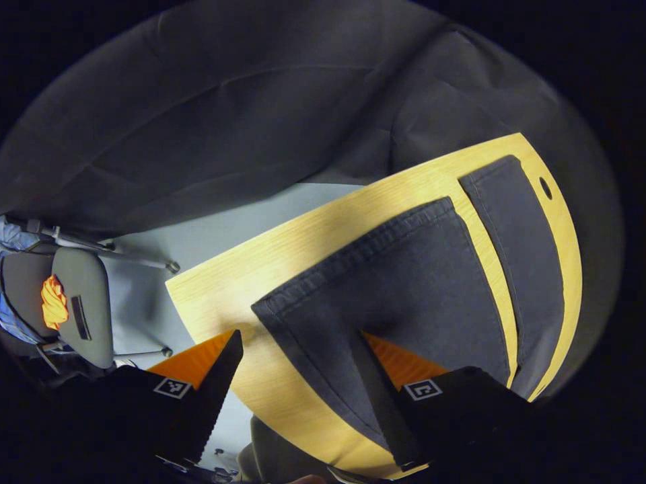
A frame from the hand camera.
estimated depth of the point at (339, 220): 172mm
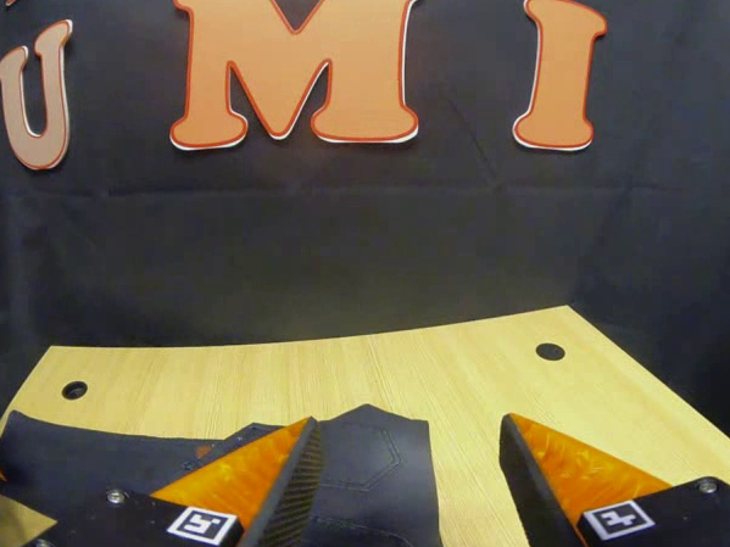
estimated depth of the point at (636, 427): 433mm
